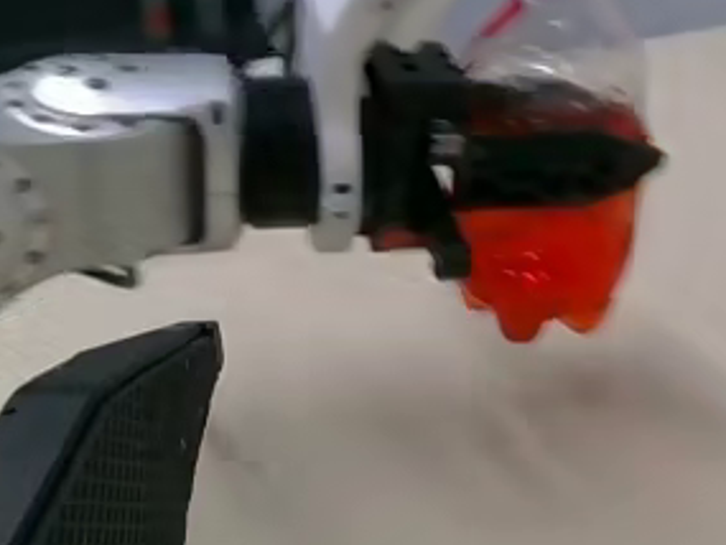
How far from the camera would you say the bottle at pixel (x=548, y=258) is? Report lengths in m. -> 0.332 m
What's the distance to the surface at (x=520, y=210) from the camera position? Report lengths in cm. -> 31.9 cm
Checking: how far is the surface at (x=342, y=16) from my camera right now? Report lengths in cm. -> 28.4 cm
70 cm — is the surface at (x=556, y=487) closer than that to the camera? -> yes
